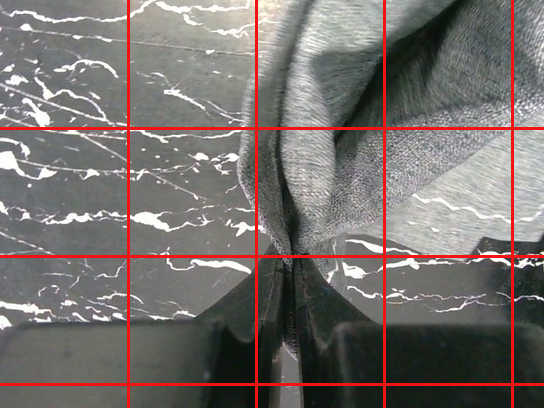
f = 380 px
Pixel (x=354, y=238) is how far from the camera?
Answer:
11.1in
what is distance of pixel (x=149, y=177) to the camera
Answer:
10.8in
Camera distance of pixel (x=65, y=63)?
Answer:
9.6in
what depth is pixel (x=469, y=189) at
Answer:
9.5in
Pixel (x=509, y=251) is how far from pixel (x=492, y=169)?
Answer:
3.2in
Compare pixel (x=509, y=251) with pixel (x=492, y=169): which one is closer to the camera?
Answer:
pixel (x=492, y=169)
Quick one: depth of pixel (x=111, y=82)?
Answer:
9.7in
